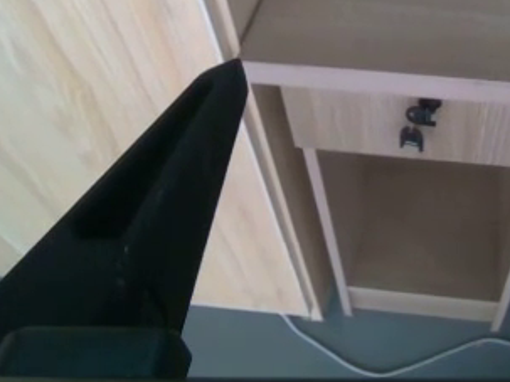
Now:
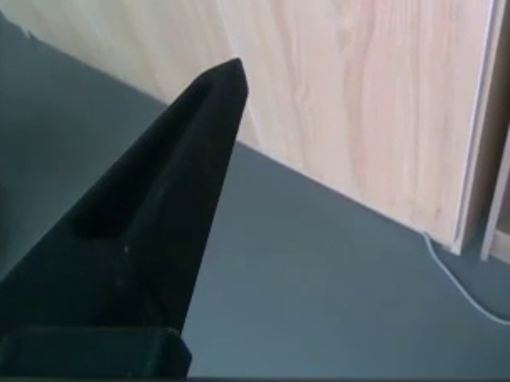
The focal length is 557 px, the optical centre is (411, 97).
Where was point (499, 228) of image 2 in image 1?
[350, 284]
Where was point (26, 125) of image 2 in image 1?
out of view
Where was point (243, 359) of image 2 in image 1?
out of view
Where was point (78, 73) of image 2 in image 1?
out of view
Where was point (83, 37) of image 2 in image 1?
out of view
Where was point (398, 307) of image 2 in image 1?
out of view
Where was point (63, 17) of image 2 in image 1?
out of view
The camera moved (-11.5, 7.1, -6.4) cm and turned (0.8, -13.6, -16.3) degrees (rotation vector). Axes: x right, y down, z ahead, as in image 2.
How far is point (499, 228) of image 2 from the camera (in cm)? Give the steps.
Same point in image 1: (350, 284)
Lens distortion: small
Without the rotation = (350, 284) rotated by (-0.8, 13.6, 16.3) degrees = (430, 285)
Shift in x = 430 - 499 = -69 px
Pixels from centre = 430 - 411 = 19 px
Depth = (focal length * move right - pixels from centre * move ahead) / shift = (557 * (-11.5) - 19 * (-6.4)) / (-69) = (-6405.5 - (-121.6)) / (-69) = -6283.9 / (-69) = 91.1 cm
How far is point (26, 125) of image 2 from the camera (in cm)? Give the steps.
Same point in image 1: out of view, so can't triangulate
Depth by eye ~ 109.2 cm
